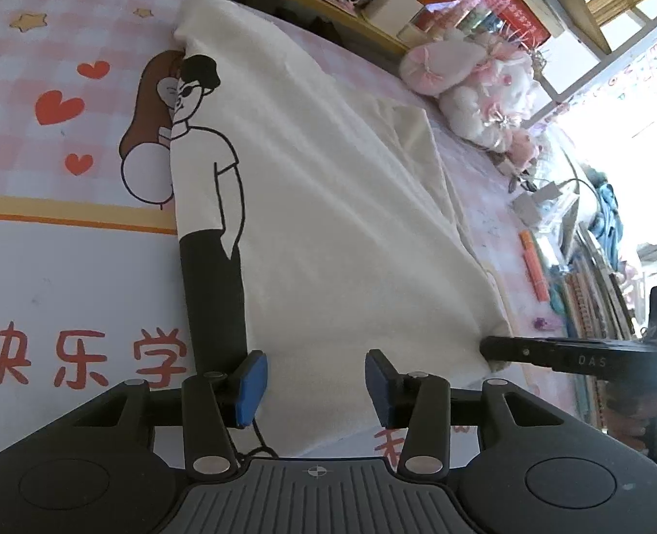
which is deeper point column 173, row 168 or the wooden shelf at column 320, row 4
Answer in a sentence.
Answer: The wooden shelf at column 320, row 4 is further.
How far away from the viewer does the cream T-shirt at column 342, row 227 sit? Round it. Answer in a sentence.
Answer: It's roughly 0.21 metres from the lens.
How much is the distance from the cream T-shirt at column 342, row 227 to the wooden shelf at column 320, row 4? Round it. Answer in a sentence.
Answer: I'd say 0.36 metres.
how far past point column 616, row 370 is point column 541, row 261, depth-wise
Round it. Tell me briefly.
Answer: 0.29 metres more distance.
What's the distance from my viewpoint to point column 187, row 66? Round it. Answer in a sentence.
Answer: The depth is 0.19 metres.
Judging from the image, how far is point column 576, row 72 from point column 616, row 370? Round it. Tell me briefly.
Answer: Roughly 0.63 metres in a straight line.
